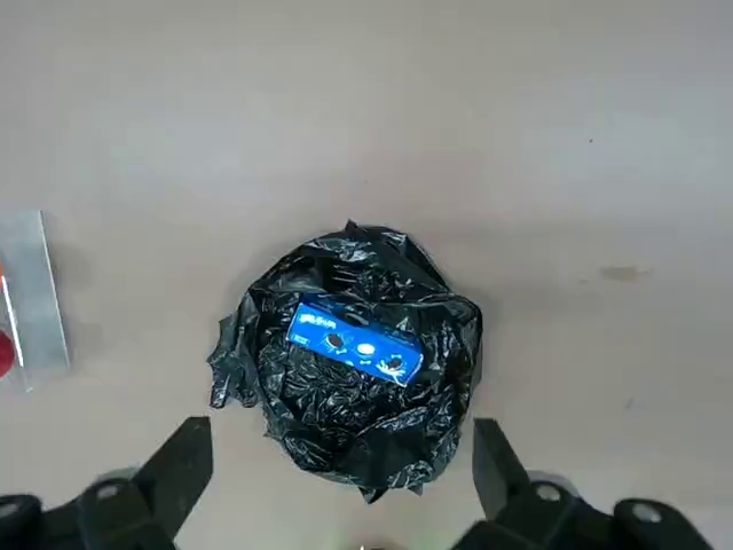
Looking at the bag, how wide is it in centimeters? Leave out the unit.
34.1

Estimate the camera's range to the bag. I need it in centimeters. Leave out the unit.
64.6

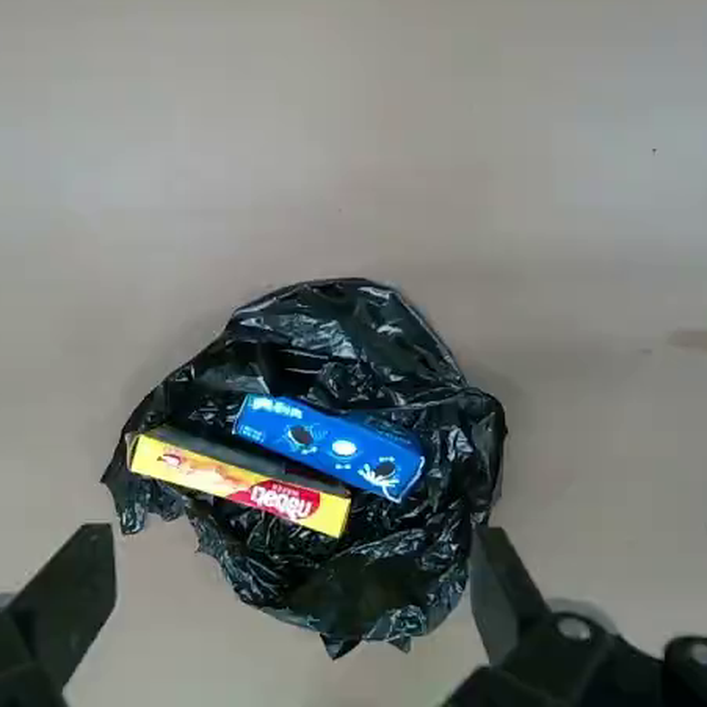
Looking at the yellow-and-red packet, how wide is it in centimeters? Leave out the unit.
4.6

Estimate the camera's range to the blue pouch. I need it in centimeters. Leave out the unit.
57.0

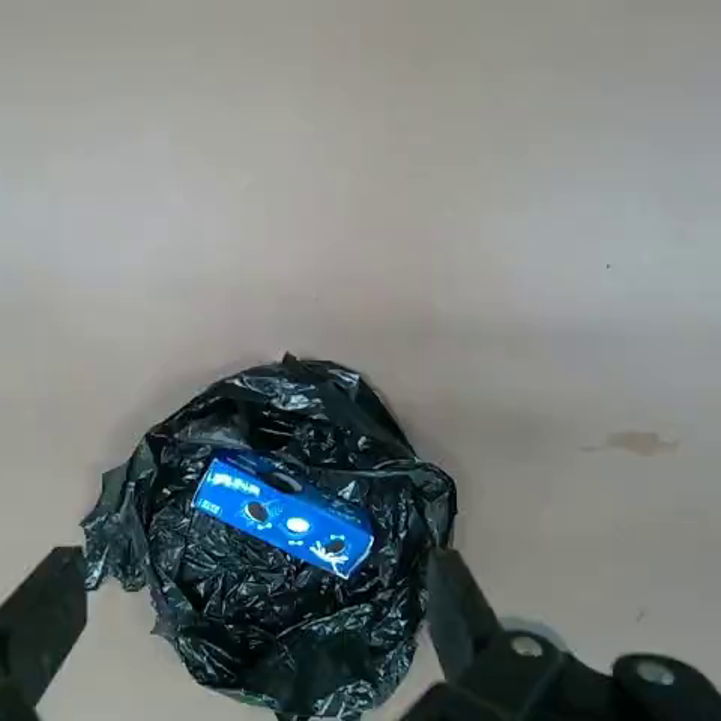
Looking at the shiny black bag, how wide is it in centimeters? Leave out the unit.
35.1

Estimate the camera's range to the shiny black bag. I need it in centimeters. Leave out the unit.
63.6

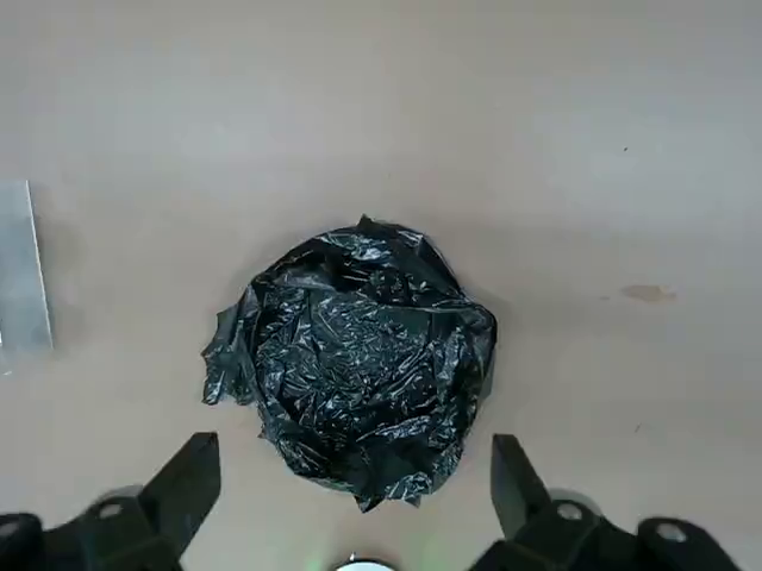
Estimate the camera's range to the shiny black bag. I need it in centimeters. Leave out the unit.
62.4

